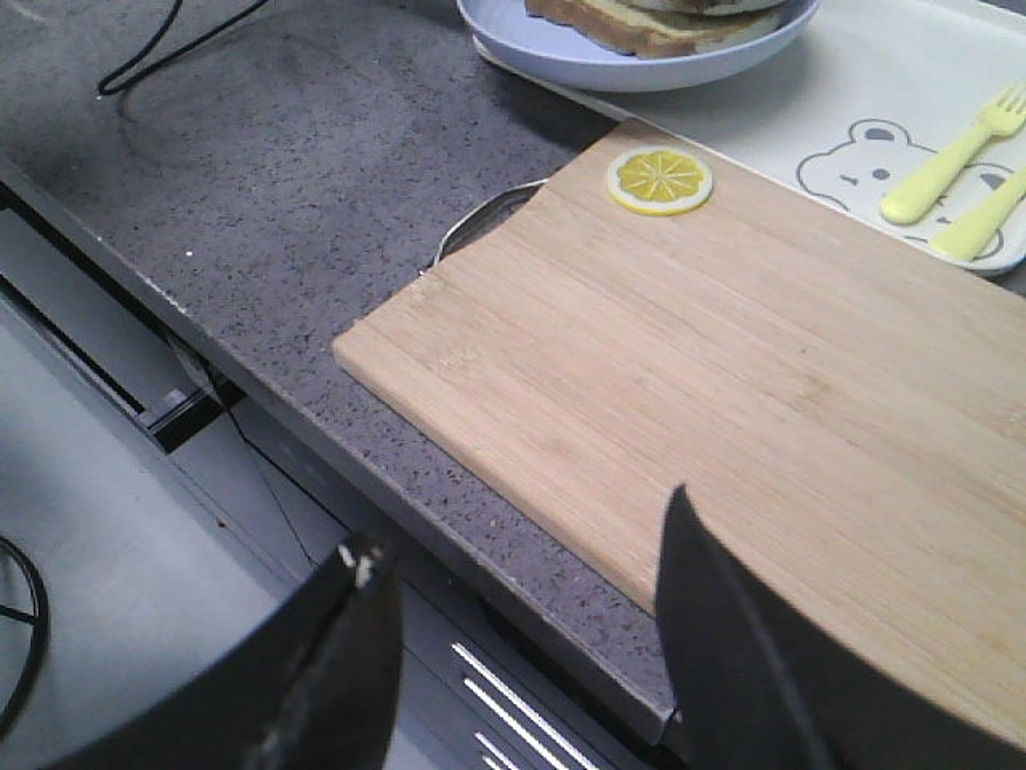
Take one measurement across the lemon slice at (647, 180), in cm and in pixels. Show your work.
Physical size: about 5.8 cm
Opposite edges: (606, 180), (712, 180)
Size in pixels = 712 - 606 = 106 px
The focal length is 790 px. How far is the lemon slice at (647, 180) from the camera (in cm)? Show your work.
Depth = focal length * physical size / size in pixels = 790 * 5.8 / 106 = 43.2 cm
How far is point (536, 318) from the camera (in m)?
0.381
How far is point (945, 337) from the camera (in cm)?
36.6
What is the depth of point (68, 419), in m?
1.402
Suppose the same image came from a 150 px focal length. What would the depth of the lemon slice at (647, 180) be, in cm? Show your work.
Depth = focal length * physical size / size in pixels = 150 * 5.8 / 106 = 8.2 cm
